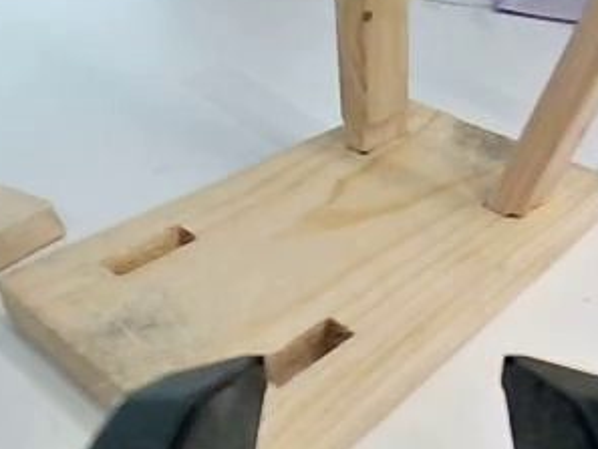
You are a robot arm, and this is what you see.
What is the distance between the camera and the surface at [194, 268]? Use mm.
235 millimeters.

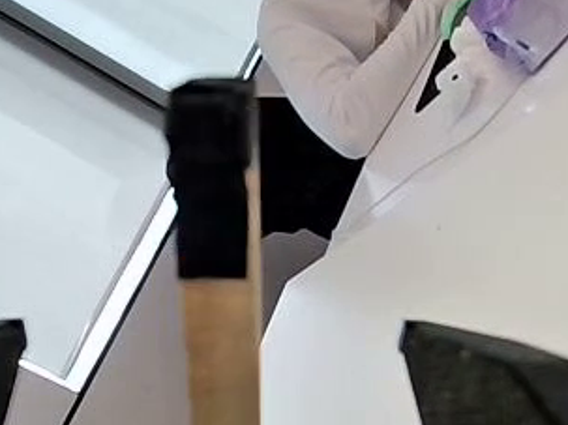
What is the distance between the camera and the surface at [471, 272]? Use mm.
458 millimeters.

